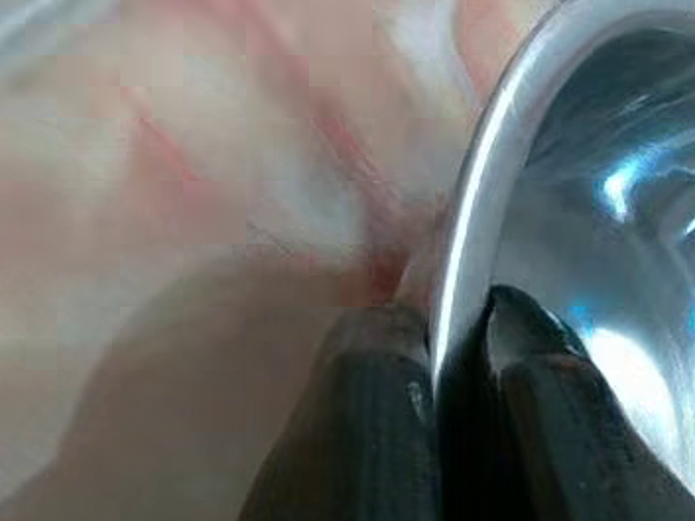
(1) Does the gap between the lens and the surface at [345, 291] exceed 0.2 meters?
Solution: No.
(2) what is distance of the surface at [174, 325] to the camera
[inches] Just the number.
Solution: 5.2
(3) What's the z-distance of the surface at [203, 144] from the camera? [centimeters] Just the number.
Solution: 15.1
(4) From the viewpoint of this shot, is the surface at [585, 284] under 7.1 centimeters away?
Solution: No.
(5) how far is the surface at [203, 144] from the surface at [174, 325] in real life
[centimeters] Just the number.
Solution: 3.7
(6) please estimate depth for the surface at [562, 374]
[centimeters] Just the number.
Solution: 7.2
